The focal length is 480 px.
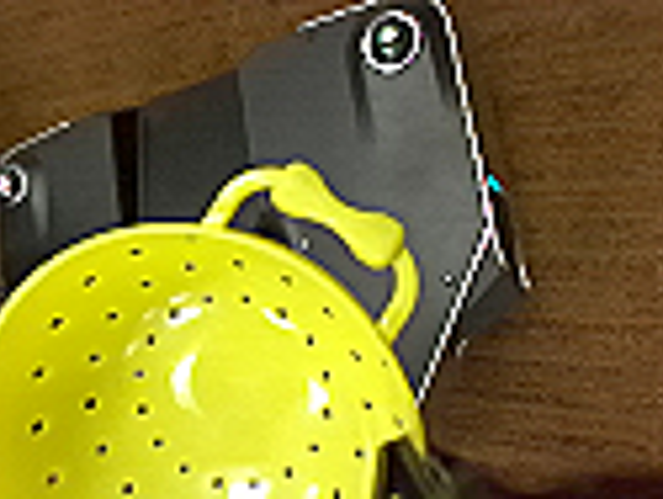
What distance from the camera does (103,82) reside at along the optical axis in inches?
33.74

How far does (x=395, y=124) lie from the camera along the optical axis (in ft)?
1.473

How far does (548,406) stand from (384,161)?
41.9 cm

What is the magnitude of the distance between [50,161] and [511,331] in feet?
2.164

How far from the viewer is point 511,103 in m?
0.627

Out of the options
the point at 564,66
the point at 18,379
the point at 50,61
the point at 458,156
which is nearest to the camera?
the point at 18,379

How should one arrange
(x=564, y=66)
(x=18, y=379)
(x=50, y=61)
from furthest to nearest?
(x=50, y=61) > (x=564, y=66) > (x=18, y=379)

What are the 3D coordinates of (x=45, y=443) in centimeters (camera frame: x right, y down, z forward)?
(-8.5, 5.7, 14.3)

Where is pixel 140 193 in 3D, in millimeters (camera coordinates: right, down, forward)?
(-241, -71, 610)

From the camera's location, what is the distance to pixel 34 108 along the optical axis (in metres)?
0.992

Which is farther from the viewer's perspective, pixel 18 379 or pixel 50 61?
pixel 50 61

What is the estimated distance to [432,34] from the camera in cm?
44.3

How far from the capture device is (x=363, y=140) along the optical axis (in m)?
0.461

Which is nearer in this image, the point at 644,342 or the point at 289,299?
the point at 289,299

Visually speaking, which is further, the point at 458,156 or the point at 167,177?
the point at 167,177

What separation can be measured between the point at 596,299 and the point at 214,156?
51.1 cm

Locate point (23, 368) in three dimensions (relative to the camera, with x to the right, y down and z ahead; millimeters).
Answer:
(-89, 35, 140)

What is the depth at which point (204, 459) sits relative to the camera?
0.155 metres

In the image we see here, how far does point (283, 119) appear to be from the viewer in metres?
0.496

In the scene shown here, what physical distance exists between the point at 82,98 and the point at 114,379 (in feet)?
3.051

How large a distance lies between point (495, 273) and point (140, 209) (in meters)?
0.428

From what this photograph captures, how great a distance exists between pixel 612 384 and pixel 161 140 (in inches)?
25.83

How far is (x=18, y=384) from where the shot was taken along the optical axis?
0.139 meters
